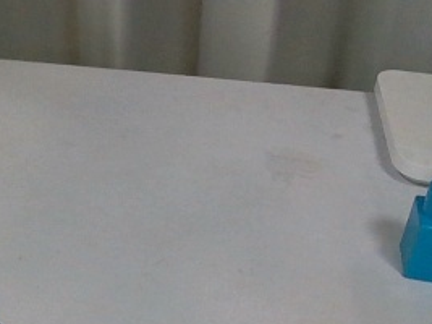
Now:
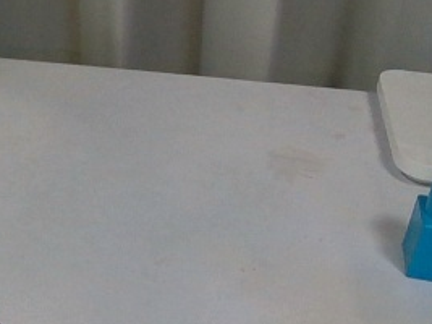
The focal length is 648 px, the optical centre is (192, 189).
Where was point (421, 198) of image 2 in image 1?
[418, 199]
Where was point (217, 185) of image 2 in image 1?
[215, 186]
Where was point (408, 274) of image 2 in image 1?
[405, 275]
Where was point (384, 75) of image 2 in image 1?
[382, 75]
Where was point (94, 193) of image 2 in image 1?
[92, 194]
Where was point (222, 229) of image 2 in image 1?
[220, 230]
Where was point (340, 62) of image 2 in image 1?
[338, 62]
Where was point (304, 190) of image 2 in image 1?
[302, 190]
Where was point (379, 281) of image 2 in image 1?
[377, 281]
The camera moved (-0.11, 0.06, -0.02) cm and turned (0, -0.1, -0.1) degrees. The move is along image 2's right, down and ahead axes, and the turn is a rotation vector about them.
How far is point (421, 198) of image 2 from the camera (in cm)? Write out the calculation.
In image 1: (418, 199)
Lens distortion: small
With the camera's turn undone = (418, 199) rotated by (0, 0.1, 0.1) degrees = (419, 199)
Parallax in x = 419 − 421 = -2 px, too small to triangulate
Estimated depth ≈ 39.1 cm
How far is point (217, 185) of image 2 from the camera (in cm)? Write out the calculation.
In image 1: (215, 186)
Lens distortion: small
With the camera's turn undone = (215, 186) rotated by (0, 0.1, 0.1) degrees = (216, 186)
Parallax in x = 216 − 217 = -1 px, too small to triangulate
Estimated depth ≈ 46.5 cm
